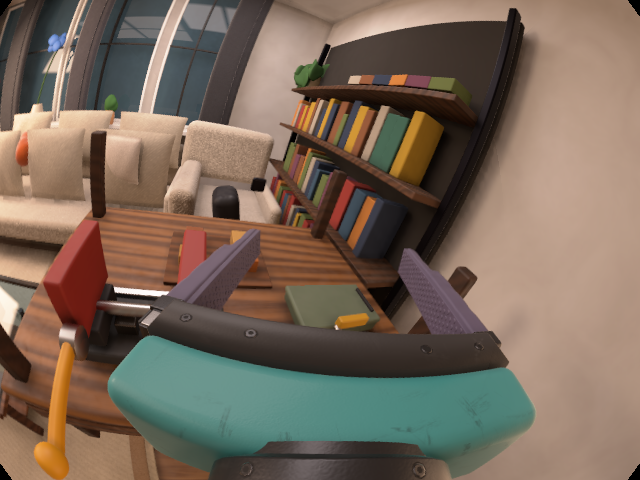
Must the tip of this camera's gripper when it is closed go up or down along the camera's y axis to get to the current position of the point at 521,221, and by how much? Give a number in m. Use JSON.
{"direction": "up", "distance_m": 0.078}

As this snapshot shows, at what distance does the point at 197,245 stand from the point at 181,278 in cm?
9.0

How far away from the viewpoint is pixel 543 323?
51.5cm

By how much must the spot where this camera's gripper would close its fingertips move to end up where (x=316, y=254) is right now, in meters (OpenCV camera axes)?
(-0.024, 0.048, 0.742)

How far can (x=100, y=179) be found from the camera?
21.55 inches

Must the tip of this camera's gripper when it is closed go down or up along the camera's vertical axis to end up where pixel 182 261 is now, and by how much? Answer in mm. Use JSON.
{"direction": "down", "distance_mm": 23}

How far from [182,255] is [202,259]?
0.04 m

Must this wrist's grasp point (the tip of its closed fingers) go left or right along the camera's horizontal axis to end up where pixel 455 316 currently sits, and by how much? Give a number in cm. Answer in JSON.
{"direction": "right", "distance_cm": 6.2}

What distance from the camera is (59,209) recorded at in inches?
38.45

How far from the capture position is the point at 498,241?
28.36 inches

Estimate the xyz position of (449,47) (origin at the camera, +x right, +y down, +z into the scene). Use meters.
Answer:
(0.644, -0.958, 0.764)

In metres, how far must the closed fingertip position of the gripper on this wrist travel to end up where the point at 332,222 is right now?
1.05

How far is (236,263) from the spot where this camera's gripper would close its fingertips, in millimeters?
89

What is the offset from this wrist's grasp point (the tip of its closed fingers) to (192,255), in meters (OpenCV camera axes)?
(-0.217, 0.015, 0.135)

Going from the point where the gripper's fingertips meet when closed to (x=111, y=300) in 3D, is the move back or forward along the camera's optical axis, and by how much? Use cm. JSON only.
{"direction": "forward", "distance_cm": 12.8}

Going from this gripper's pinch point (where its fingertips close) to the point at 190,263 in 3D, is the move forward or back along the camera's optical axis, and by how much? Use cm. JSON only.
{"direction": "forward", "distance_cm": 11.8}

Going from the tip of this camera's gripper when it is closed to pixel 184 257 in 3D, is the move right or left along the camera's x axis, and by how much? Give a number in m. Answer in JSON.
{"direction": "left", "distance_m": 0.226}

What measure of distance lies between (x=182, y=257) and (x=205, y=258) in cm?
3.9

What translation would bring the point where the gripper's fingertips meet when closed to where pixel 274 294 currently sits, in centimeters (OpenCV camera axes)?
(-14.3, 14.9, 46.0)

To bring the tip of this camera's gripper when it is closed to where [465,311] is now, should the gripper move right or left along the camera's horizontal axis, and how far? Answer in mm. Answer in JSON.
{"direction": "right", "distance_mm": 71}
